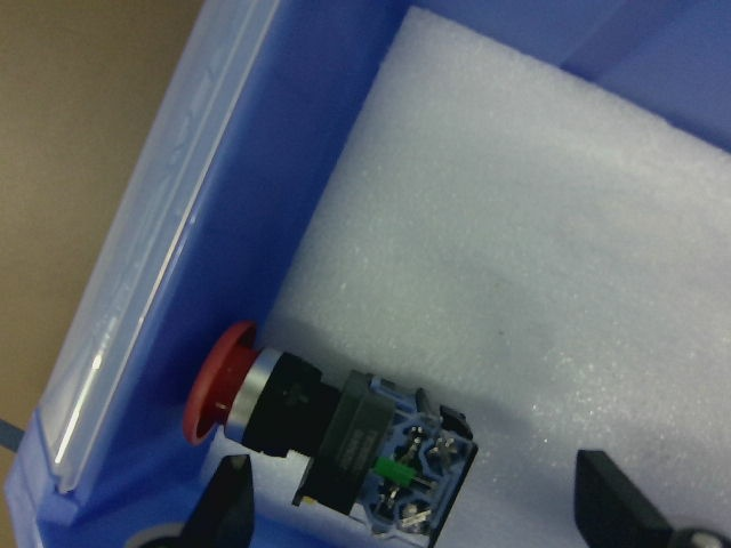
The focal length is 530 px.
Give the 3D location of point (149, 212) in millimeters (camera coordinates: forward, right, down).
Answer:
(140, -58, -17)

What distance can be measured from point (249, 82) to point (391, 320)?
85 mm

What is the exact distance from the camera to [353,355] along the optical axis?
0.176m

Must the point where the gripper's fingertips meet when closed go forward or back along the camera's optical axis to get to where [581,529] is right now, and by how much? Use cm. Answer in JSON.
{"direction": "back", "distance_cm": 1.9}

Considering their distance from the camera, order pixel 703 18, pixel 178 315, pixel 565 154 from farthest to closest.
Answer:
pixel 565 154, pixel 178 315, pixel 703 18

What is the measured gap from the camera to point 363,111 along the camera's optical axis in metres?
0.173

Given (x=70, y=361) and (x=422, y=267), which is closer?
(x=70, y=361)

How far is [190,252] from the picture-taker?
0.451 ft

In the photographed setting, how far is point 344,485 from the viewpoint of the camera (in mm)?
145

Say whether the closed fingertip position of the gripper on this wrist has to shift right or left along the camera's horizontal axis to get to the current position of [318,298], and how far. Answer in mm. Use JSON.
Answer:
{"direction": "left", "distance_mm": 29}

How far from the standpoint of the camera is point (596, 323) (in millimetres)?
173

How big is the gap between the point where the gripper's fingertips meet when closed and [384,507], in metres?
0.017

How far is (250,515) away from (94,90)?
0.161 meters

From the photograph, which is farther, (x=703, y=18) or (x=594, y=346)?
(x=594, y=346)

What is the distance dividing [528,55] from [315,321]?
0.360 ft

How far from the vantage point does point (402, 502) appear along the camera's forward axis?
5.76 inches

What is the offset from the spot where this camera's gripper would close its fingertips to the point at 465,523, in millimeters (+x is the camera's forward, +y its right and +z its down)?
(18, 20, 26)

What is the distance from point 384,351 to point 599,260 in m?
0.076

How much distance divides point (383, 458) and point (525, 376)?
0.058 meters

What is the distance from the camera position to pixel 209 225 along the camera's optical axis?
13.9 centimetres

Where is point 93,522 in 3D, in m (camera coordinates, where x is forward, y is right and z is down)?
(0.147, -0.077, 0.068)

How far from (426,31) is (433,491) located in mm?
140

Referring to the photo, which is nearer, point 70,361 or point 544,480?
point 70,361

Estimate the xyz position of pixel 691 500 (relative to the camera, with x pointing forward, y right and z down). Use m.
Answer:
(0.174, 0.107, 0.074)

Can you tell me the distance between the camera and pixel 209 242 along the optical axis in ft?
0.465

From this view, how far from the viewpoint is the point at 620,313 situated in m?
0.173

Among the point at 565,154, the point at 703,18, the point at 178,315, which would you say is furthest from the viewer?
the point at 565,154
